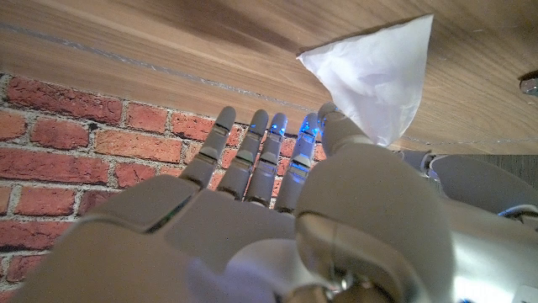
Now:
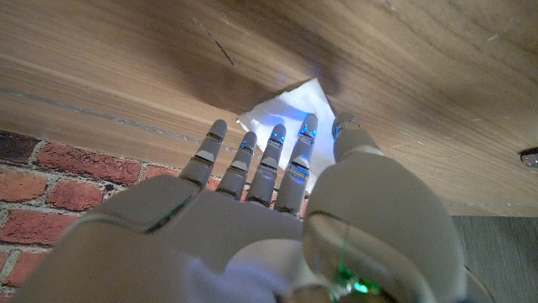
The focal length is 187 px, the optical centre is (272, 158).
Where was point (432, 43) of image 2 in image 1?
out of view
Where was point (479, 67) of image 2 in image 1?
out of view
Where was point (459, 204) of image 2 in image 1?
[449, 143]
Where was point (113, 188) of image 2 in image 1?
[97, 126]
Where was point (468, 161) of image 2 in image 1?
[463, 90]
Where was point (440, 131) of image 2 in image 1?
[433, 50]
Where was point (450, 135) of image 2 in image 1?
[445, 55]
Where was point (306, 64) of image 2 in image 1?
out of view
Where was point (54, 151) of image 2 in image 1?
[22, 86]
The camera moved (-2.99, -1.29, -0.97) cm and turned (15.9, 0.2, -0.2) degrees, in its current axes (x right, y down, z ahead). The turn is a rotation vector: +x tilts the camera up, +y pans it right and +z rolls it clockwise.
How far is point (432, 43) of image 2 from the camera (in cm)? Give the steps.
Same point in image 1: out of view, so can't triangulate
Estimated depth ≈ 10.5 cm
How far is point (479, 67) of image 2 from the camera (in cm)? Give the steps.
Same point in image 1: out of view, so can't triangulate
Estimated depth ≈ 11.5 cm
